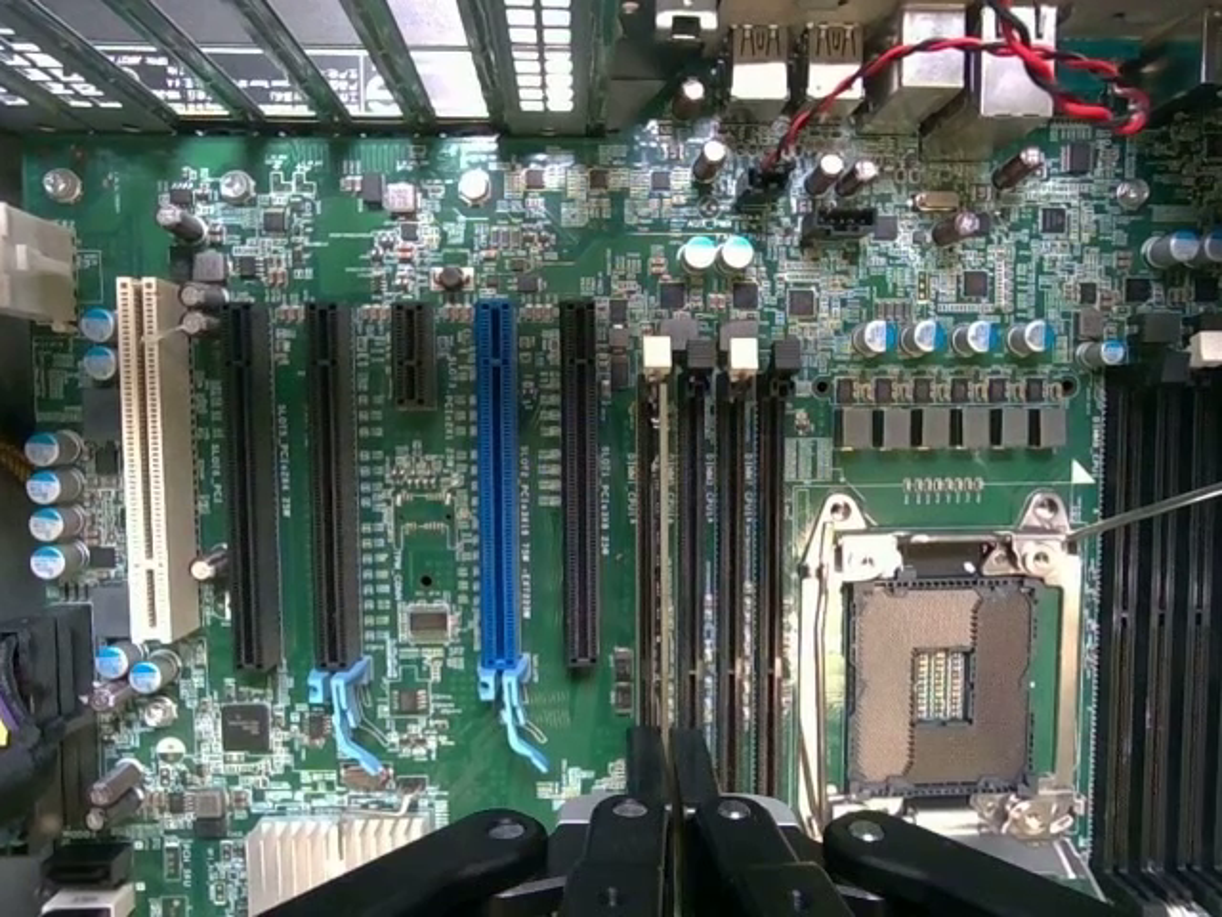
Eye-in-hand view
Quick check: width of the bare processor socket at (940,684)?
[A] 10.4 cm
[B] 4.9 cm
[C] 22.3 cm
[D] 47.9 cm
B
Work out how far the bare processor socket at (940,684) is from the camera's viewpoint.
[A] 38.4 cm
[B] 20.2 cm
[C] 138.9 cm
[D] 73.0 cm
B
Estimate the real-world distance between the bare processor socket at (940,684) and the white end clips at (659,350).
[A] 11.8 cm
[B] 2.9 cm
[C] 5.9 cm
A
